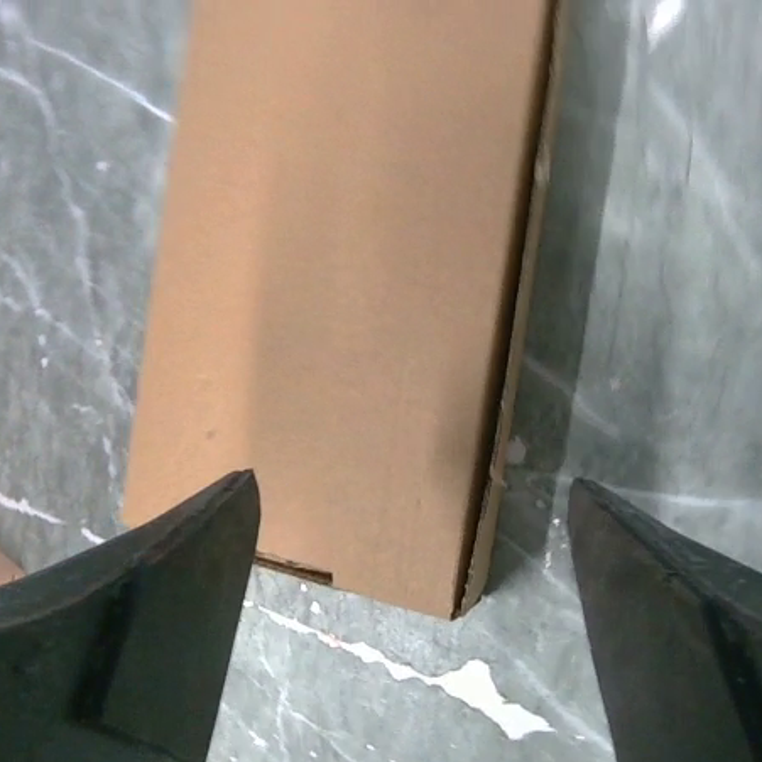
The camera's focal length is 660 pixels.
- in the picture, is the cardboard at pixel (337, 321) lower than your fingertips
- No.
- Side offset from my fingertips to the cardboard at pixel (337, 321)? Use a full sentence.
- Lining my fingers up with the cardboard at pixel (337, 321) takes a sideways move of 1.1 in to the left.
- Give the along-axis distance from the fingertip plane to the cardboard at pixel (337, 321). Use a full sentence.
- Projected onto the approach axis, the distance from the fingertips to the cardboard at pixel (337, 321) comes to 2.8 in.
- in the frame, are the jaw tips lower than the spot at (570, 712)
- No.
